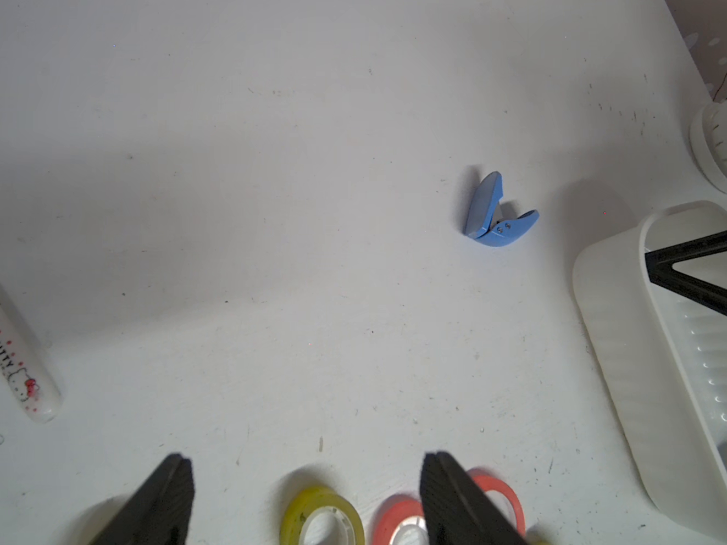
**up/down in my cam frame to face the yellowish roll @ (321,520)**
down

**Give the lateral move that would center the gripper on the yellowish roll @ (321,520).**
right 0.007 m

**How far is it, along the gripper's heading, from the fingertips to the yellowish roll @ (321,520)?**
around 0.069 m

